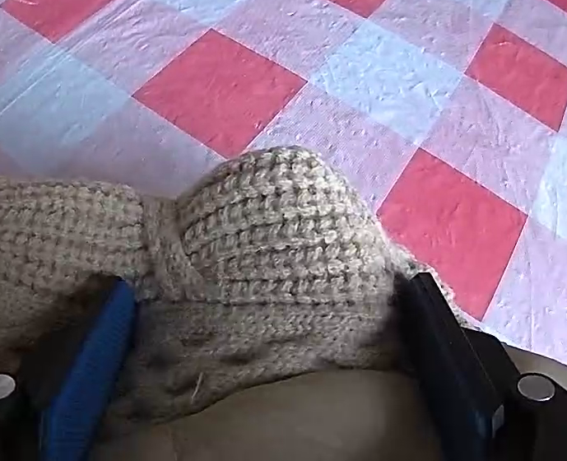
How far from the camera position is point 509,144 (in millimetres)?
217

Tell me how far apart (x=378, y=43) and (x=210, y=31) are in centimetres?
8.5

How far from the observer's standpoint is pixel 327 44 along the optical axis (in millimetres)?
238

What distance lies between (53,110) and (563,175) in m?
0.23

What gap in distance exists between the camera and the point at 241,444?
93 mm

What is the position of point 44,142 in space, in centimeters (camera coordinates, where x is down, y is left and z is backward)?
(-3.5, 10.1, -19.8)

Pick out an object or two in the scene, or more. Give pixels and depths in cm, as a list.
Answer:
- red-and-white checked sheet (238,8): 24.5 cm

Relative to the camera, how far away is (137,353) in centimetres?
11.1

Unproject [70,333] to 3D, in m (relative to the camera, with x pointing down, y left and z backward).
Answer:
(0.020, 0.040, -0.090)

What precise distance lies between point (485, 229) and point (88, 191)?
0.15 meters

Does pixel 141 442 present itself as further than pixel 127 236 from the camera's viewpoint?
No

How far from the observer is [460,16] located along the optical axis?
10.26 inches

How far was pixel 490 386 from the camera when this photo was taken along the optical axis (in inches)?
3.18

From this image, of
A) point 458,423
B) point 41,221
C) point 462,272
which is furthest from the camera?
point 462,272

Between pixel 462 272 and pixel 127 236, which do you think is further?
pixel 462 272

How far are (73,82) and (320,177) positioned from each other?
15.3 centimetres

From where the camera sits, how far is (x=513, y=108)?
0.23m

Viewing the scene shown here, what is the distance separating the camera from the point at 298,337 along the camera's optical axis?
0.11m
